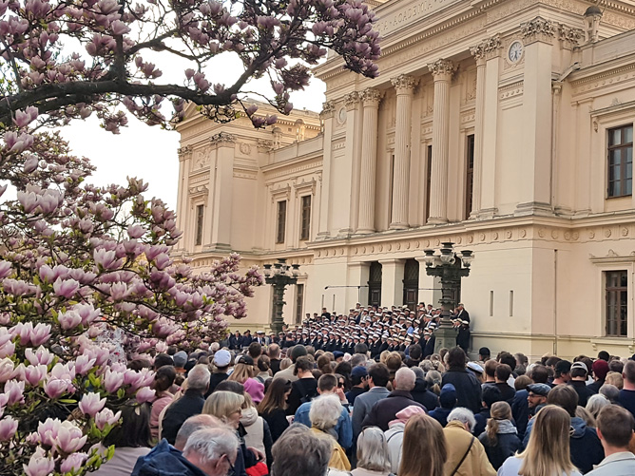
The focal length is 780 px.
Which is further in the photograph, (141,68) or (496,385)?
(496,385)

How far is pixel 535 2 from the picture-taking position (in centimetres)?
2449

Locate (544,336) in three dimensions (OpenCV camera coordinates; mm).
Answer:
(7130, 3112, 23809)

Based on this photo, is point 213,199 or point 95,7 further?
point 213,199

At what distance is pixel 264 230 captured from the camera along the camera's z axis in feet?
142

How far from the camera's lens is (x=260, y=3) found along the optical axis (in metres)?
4.67

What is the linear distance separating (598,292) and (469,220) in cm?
517

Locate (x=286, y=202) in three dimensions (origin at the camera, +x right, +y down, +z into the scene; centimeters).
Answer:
(-159, -188, 4203)

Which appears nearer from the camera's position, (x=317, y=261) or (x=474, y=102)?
(x=474, y=102)

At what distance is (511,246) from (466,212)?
13.7ft

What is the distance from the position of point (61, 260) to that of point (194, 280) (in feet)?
3.89

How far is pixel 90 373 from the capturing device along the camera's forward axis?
2.94m

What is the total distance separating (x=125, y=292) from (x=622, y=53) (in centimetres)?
2309

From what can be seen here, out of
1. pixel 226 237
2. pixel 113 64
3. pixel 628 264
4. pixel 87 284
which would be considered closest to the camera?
pixel 87 284

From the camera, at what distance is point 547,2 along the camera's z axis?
24.5 meters

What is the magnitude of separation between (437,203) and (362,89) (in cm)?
656

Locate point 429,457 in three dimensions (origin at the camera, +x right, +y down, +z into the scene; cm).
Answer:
(56, 110, 382)

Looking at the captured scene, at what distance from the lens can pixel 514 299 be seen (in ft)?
79.7

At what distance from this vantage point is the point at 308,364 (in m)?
8.23

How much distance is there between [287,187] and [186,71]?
3709 centimetres

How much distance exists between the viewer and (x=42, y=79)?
183 inches

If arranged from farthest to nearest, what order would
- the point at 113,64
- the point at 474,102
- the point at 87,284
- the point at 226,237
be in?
1. the point at 226,237
2. the point at 474,102
3. the point at 113,64
4. the point at 87,284

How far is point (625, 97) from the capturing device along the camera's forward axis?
76.9 feet
